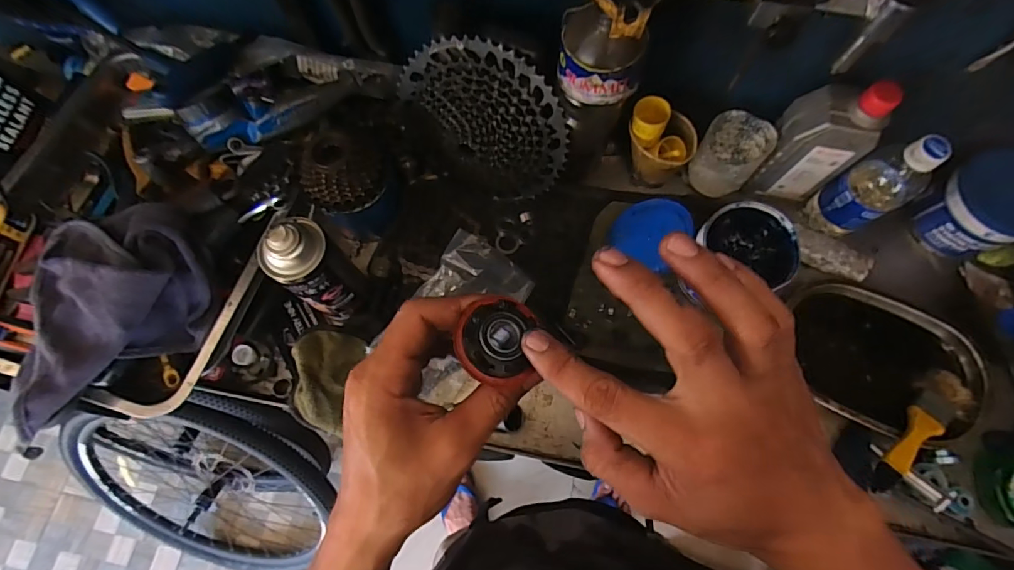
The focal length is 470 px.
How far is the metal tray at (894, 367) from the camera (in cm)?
53.1
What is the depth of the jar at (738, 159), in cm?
56.9
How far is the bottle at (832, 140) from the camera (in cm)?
52.4
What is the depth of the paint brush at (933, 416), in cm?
49.7
